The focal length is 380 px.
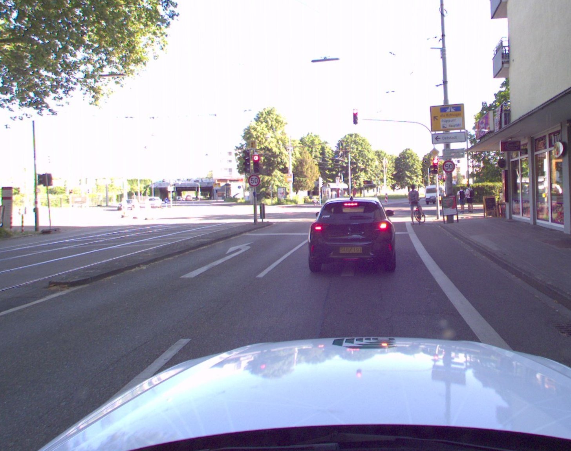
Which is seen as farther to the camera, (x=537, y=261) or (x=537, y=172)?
(x=537, y=172)

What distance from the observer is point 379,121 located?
65.4ft

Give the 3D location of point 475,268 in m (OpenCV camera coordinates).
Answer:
(3.76, 0.85, 7.00)

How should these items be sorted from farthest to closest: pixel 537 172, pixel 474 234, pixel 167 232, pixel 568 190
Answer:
pixel 167 232, pixel 537 172, pixel 474 234, pixel 568 190

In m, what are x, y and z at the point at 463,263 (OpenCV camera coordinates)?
(3.71, 0.80, 7.40)

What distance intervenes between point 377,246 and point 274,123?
5511 centimetres

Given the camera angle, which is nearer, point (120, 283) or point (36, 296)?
point (36, 296)

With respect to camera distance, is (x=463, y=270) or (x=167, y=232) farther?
(x=167, y=232)

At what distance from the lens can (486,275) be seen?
6364 millimetres

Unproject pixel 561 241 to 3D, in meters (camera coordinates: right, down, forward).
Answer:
(6.68, 0.44, 8.16)

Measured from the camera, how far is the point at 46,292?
22.9 feet

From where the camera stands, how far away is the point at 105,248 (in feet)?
42.0

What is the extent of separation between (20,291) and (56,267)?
2449mm

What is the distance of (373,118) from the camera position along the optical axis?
20.1m

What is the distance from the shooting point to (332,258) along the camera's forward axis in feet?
23.1

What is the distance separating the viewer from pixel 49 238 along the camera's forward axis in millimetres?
17954

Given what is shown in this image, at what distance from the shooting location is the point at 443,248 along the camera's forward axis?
949 cm

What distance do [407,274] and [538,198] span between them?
861 cm

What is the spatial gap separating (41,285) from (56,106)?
20460 mm

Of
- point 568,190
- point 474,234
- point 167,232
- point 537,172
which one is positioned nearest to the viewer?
point 568,190

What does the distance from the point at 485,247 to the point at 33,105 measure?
25.6 meters

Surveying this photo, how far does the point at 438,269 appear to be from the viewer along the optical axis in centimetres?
707

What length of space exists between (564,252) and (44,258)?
40.7 ft
